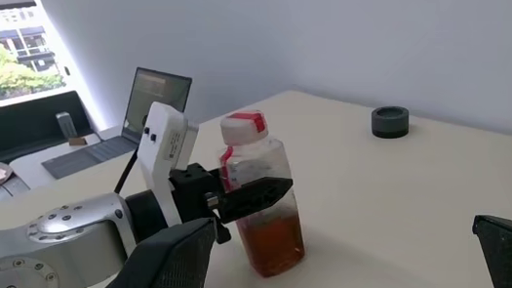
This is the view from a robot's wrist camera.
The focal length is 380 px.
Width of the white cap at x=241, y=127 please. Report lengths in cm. About 3.7 cm.
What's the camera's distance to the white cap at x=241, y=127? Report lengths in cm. I'd estimate 31.2 cm.
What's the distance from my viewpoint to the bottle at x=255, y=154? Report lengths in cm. Its depth is about 31.9 cm.
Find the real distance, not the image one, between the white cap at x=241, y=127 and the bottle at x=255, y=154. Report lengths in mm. They're about 25 mm apart.
